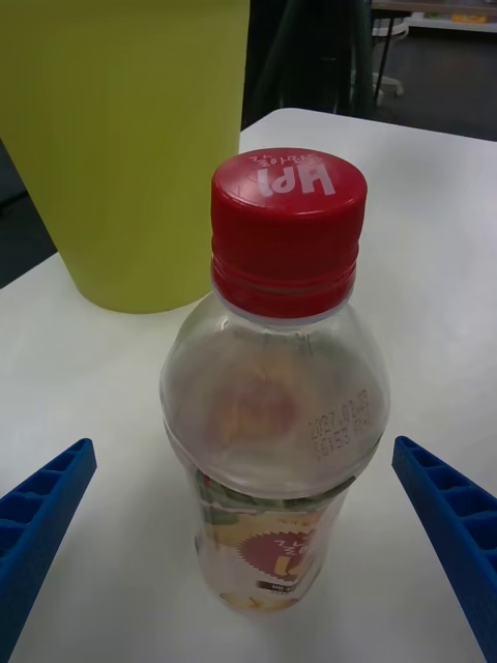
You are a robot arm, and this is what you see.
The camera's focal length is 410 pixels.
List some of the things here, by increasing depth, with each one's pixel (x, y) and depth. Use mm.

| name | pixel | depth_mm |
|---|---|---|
| plastic bottle with red cap | [274, 390] | 93 |
| yellow-green bin | [118, 117] | 238 |

